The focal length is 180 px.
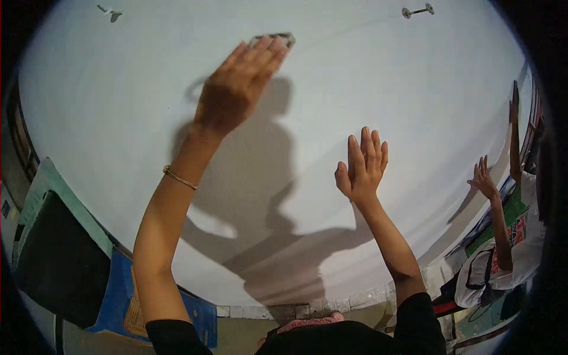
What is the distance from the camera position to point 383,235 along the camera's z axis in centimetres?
31.6

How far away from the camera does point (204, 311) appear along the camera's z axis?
3.072ft

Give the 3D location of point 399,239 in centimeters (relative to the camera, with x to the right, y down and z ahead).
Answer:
(26.8, 12.8, 30.4)

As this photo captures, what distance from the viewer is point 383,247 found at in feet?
1.05

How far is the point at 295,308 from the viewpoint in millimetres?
1134

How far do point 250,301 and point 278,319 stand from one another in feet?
0.93

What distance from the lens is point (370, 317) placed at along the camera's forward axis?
94.8 cm

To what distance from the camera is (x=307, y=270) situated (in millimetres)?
685

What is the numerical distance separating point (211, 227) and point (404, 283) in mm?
483

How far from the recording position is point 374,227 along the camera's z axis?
331mm

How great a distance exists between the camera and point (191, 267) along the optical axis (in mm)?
1049

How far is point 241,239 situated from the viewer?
0.49m

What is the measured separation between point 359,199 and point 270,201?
0.18 metres

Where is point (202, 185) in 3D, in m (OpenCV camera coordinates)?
(-0.143, 0.013, 0.345)

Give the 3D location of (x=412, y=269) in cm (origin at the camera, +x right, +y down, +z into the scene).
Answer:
(30.4, 19.7, 27.6)
